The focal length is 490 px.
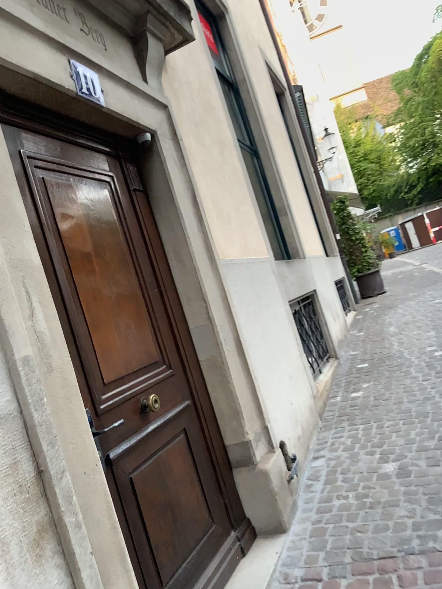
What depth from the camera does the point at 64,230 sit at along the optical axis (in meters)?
2.05

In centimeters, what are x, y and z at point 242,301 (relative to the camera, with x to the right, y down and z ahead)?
(13, 6, 330)

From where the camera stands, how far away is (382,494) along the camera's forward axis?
268cm

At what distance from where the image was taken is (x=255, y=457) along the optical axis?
2.74m

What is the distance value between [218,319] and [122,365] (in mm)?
788

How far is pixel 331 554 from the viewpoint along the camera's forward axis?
2.34 m

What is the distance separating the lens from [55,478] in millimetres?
1321

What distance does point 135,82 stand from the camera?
8.84 feet

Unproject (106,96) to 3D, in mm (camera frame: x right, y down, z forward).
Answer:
(-549, -929, 2330)

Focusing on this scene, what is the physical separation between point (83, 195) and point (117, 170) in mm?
391

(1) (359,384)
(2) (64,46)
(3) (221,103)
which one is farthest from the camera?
(1) (359,384)

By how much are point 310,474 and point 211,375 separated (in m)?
1.06

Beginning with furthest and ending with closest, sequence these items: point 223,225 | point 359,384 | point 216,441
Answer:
point 359,384, point 223,225, point 216,441

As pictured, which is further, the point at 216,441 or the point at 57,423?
the point at 216,441

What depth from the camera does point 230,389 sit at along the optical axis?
108 inches

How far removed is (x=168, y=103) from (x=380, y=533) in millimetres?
2623

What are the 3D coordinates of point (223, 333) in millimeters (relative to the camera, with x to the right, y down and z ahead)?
(8, 231, 2787)

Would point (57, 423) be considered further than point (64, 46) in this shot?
No

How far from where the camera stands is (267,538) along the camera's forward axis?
2.60m

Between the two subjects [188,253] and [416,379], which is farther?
[416,379]

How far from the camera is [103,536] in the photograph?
4.82 feet

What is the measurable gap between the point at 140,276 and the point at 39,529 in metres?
1.42

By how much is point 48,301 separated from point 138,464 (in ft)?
2.85
